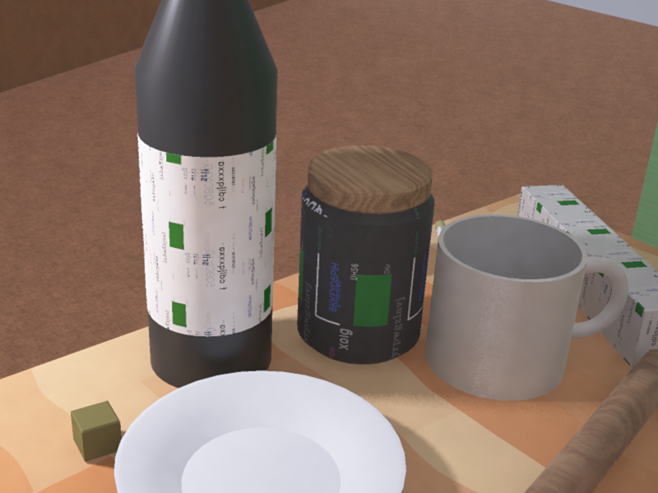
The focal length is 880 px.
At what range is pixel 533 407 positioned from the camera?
528mm

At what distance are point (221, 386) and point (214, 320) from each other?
0.04 m

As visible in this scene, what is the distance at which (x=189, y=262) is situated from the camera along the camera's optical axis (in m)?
0.49

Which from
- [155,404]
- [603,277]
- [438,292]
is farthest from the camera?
[603,277]

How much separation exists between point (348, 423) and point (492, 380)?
0.321 feet

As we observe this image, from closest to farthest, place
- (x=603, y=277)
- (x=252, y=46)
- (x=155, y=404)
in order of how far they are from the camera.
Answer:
(x=252, y=46), (x=155, y=404), (x=603, y=277)

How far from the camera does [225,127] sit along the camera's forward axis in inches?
17.82

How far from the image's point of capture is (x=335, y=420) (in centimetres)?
49.0

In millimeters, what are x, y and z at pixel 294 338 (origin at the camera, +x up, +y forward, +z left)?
(-61, 582, 23)

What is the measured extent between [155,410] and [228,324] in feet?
0.21

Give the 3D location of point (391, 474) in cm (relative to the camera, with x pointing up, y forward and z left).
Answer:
(-11.5, 44.5, -3.1)

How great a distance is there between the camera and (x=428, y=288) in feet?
2.13

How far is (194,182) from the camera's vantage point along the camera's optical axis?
46.4 centimetres

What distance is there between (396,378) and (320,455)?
92 mm

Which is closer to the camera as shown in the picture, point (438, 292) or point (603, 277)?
point (438, 292)

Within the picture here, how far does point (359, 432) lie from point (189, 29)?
0.751 ft

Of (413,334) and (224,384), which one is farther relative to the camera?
(413,334)

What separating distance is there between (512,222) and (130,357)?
0.26m

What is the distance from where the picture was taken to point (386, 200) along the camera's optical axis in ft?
1.66

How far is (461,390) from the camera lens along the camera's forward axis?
0.54 metres

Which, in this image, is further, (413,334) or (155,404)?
(413,334)

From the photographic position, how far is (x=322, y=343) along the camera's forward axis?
0.56 metres

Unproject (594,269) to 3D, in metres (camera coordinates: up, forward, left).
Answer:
(-0.014, 0.545, -0.163)
